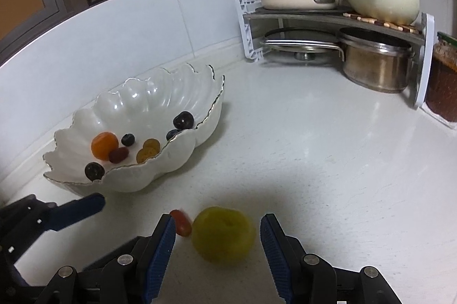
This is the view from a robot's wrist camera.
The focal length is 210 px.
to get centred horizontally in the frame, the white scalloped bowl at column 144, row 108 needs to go right.
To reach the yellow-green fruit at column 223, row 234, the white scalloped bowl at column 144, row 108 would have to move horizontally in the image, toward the right.
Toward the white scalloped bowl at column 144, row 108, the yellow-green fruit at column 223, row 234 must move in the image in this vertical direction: up.
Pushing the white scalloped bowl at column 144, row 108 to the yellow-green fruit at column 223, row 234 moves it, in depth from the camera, closer
